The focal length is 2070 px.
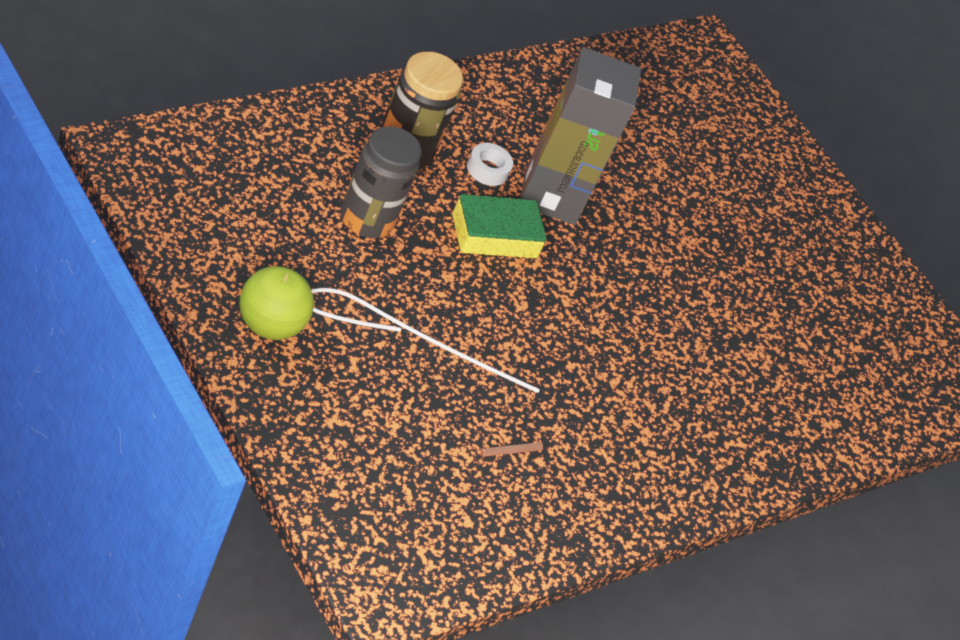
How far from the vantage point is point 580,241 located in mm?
2429

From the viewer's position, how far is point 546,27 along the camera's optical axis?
3.67m

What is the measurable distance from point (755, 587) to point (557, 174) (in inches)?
34.37

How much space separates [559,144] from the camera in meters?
2.36

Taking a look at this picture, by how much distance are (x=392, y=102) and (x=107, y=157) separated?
33.0 centimetres

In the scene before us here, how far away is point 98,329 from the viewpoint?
1658 mm

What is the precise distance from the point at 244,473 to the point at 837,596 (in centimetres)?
123.1

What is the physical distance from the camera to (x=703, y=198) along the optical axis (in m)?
2.55

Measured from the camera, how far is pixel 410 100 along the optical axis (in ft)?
7.67

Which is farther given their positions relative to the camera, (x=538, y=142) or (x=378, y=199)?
(x=538, y=142)

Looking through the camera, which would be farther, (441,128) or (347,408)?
(441,128)

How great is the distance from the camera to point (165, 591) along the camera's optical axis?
1.66 meters

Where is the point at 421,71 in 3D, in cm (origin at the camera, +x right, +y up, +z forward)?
(-6.6, 28.0, 233.6)

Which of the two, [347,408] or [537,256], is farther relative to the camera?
[537,256]

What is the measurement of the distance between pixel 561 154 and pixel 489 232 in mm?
125

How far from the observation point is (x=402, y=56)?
350.3 centimetres

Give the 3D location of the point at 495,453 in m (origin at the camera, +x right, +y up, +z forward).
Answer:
(0.016, -0.140, 2.172)

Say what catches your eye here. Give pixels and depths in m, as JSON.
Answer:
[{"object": "box", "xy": [580, 134], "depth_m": 2.343}]
